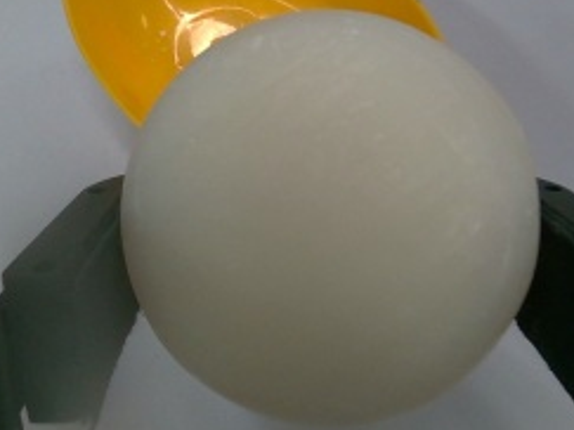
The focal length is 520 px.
I'm curious how wide the white ball is. Use centimetres.
around 6.2 centimeters

